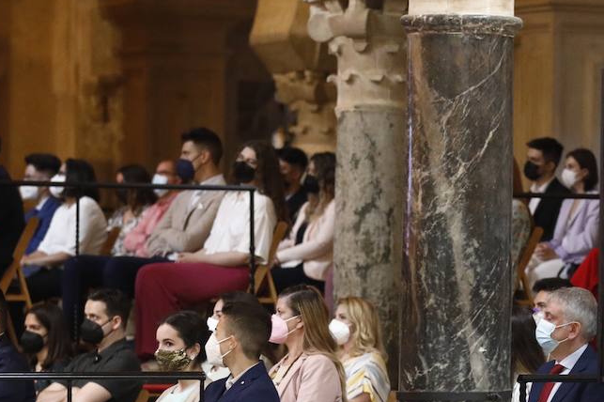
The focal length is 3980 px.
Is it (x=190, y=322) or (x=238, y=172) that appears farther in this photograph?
(x=238, y=172)

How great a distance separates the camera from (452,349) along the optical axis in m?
11.6

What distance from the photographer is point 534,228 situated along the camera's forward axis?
65.8 feet

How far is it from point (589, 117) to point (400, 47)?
459cm

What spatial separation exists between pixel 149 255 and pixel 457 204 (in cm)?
895

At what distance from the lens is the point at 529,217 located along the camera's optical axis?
19807 millimetres

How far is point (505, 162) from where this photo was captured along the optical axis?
11.7 m

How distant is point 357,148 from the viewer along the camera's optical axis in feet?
61.4

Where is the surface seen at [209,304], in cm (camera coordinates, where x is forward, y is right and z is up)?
(1911, -45, -50)

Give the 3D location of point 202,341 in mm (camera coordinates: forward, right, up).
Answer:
(14812, -370, -522)

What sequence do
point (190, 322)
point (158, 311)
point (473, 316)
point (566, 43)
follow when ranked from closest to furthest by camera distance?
point (473, 316)
point (190, 322)
point (158, 311)
point (566, 43)

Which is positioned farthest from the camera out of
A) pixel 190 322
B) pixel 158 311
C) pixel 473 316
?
pixel 158 311

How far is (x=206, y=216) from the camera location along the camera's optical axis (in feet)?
65.7

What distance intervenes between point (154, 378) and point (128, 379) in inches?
95.3

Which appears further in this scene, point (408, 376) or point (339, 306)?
point (339, 306)

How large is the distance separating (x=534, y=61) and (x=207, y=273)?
4.43m

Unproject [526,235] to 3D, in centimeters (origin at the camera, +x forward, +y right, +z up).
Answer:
(1974, 111, -17)

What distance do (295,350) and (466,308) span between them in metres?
3.67

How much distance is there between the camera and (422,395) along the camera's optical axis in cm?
1160

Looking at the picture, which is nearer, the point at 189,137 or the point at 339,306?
the point at 339,306

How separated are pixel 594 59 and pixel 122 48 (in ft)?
25.2

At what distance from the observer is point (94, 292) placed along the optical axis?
17030 mm

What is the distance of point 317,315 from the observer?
15134 millimetres
